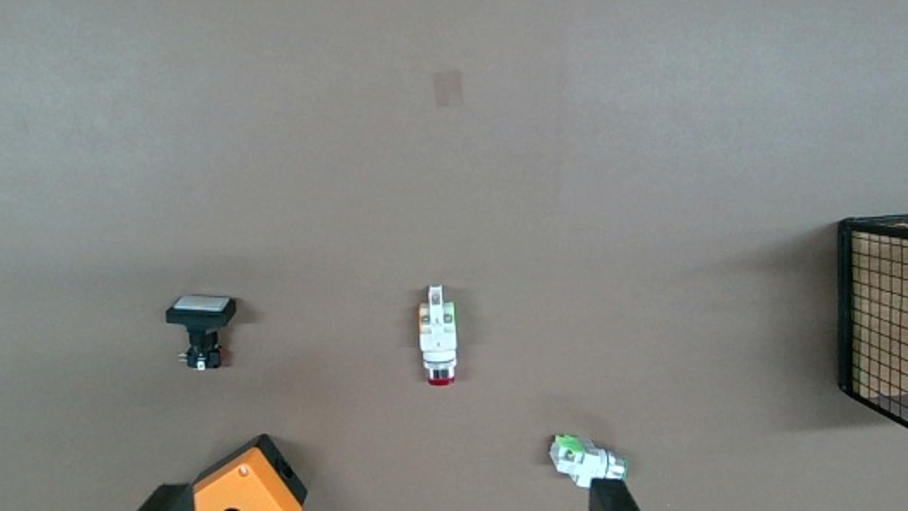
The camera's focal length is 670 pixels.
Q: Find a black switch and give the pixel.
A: x=202, y=329
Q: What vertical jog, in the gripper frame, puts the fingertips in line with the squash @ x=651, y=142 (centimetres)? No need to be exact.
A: not in frame
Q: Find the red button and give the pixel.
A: x=437, y=336
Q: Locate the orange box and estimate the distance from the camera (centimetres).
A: x=245, y=506, 54 cm
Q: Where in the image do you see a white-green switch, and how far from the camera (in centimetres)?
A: x=588, y=463, 57 cm
